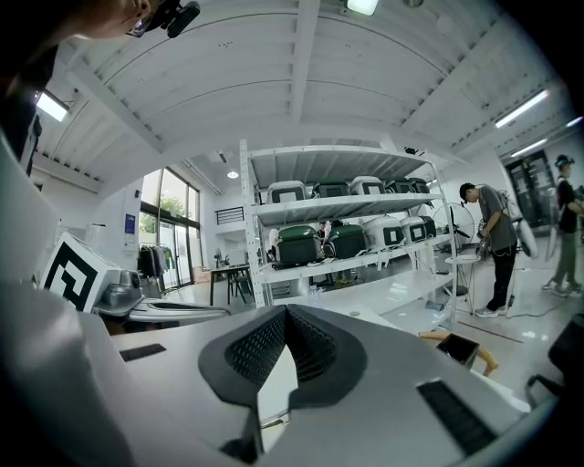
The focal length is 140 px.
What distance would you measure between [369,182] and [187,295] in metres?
4.251

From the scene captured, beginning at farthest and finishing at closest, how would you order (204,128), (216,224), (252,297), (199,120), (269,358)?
(216,224) > (252,297) > (204,128) > (199,120) > (269,358)

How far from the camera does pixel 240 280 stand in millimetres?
2508

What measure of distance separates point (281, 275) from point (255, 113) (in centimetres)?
189.4

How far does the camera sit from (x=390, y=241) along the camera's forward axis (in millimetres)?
940

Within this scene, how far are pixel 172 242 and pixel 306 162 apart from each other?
4793 mm

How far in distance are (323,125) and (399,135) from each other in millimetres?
1375

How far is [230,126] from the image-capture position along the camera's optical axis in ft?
4.613

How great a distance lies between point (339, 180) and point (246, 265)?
1.606 metres

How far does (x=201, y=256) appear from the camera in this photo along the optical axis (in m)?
5.118

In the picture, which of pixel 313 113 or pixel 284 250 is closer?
pixel 284 250

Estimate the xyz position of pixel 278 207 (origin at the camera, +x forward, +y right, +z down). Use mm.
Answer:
(822, -60, -178)

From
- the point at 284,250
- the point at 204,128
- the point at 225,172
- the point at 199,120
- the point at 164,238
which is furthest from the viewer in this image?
the point at 225,172

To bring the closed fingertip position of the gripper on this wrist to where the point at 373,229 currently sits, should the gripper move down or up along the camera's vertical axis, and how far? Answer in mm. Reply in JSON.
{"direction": "up", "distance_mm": 111}

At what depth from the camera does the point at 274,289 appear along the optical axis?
2898mm

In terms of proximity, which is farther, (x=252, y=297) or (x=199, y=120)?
(x=252, y=297)

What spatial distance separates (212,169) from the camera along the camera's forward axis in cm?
454.1

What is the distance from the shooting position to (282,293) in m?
2.613

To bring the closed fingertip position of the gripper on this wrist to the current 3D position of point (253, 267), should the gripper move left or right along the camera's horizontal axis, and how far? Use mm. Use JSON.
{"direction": "left", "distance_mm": 201}

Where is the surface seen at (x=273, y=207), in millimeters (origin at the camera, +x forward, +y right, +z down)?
(821, -94, -178)

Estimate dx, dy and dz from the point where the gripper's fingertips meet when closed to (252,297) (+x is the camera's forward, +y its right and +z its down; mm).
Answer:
(2407, -702, 1139)

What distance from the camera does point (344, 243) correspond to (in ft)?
3.145

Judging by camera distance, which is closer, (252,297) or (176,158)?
(176,158)

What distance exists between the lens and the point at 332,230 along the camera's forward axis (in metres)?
1.035

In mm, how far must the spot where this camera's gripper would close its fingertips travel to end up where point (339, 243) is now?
930

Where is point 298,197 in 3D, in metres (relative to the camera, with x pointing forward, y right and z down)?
(0.990, 0.075, -0.290)

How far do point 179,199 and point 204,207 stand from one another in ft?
3.828
